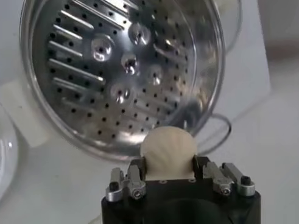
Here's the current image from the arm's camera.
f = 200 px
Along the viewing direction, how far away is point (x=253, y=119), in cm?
65.5 cm

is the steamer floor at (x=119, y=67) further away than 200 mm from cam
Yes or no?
yes

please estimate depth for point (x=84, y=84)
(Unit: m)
0.323 m

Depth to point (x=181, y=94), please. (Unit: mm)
402 mm

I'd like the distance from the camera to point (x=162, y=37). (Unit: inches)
14.4 in

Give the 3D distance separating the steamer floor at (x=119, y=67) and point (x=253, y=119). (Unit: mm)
518 mm

